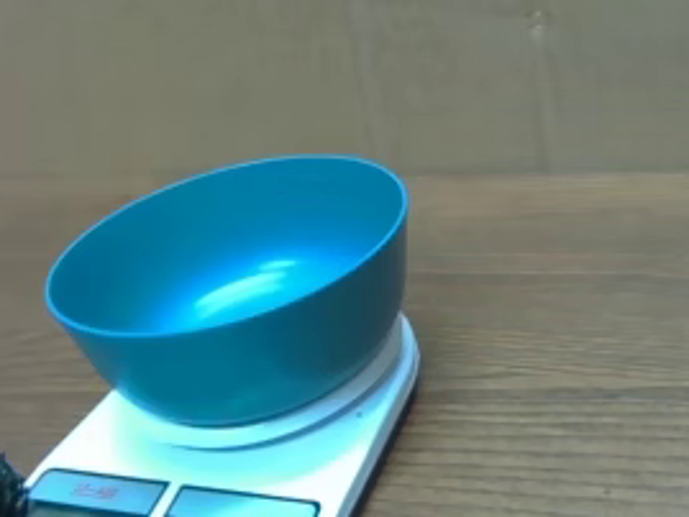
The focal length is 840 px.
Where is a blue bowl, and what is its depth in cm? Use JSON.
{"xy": [224, 293], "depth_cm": 45.7}
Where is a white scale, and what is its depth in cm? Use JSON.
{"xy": [190, 515], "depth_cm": 33.9}
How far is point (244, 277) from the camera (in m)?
0.463
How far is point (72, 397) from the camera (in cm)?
46.7
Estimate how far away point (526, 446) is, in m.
0.376
